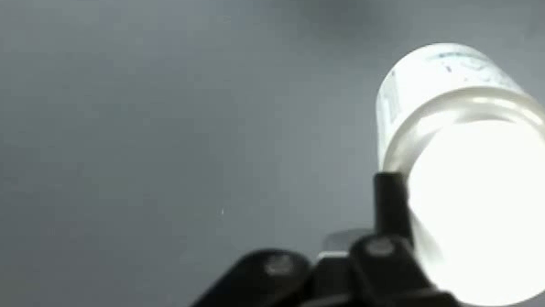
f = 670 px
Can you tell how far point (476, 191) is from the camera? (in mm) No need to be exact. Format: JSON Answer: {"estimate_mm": 148}
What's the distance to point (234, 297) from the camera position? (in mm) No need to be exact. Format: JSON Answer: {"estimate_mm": 111}
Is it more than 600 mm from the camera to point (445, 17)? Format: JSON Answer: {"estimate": false}
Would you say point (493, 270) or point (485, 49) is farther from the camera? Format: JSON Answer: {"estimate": "point (485, 49)"}
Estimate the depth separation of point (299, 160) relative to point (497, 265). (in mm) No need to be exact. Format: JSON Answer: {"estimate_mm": 291}
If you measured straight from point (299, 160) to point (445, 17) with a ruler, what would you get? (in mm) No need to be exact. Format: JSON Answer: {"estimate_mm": 131}
